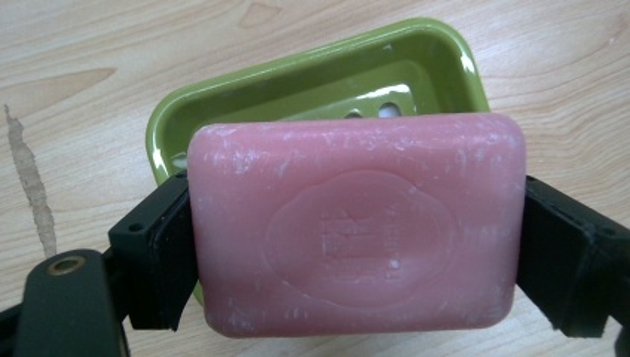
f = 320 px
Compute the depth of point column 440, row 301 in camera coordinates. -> About 7.7 cm.
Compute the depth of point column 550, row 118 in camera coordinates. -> About 15.9 cm.
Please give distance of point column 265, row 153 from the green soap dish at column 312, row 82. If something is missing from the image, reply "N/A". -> About 7.1 cm.
